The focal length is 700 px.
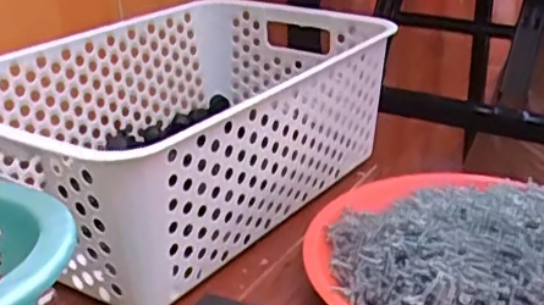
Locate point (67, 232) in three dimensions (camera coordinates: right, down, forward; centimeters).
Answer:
(-8.8, 3.5, 30.8)

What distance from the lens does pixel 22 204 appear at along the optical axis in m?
0.33

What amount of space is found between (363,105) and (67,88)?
0.23 m

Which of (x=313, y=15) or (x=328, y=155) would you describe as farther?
(x=313, y=15)

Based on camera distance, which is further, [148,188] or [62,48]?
[62,48]

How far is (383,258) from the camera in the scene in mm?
389

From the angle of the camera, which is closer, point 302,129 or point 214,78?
point 302,129

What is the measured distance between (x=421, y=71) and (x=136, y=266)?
3.434ft

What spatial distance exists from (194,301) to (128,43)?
0.828 feet

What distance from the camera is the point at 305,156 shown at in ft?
1.58

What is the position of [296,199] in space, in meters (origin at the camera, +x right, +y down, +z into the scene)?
(0.017, 0.033, 0.492)

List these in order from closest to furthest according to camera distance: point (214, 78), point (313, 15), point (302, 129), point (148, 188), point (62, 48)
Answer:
point (148, 188), point (302, 129), point (62, 48), point (313, 15), point (214, 78)

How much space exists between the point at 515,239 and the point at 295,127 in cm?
15.4

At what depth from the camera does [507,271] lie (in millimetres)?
370

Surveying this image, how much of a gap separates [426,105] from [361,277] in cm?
42.0

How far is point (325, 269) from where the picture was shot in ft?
1.36

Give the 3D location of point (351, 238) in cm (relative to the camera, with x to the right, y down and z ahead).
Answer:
(4.9, 5.3, 42.9)

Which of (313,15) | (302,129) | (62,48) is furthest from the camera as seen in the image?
(313,15)

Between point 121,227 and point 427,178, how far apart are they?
0.728 feet

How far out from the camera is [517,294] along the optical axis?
0.36 metres

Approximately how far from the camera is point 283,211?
482mm

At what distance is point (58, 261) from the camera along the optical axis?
29.6 centimetres

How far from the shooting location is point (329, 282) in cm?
39.9
